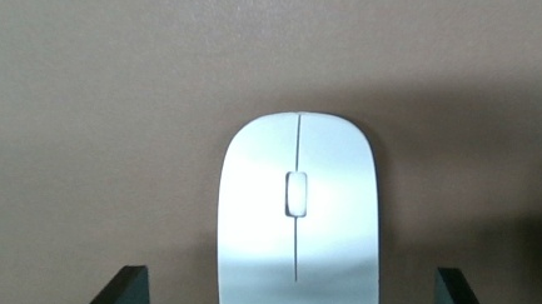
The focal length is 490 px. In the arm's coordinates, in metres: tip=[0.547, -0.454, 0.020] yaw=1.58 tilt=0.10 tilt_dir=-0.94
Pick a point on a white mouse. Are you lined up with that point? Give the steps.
White mouse: pixel (296, 248)
Spot straight below the gripper: (293, 274)
Offset right in the picture ≈ 0.001 m
Offset up in the picture ≈ 0.009 m
Picture right, in the arm's axes = (cos(yaw), sin(yaw)) = (cos(1.58), sin(1.58)) = (-0.009, 1.000)
Picture up, in the arm's axes = (-sin(yaw), cos(yaw)) = (-1.000, -0.009)
Move = offset right · picture right + offset up · picture up = 0.001 · (-0.009, 1.000) + 0.009 · (-1.000, -0.009) = (-0.009, 0.001) m
New position = tip + move = (0.547, -0.454) + (-0.009, 0.001) = (0.538, -0.453) m
Distance to move = √((-0.009)² + 0.001²) = 0.009 m
Lined up (within 0.02 m)? 0.009 < 0.02, so yes
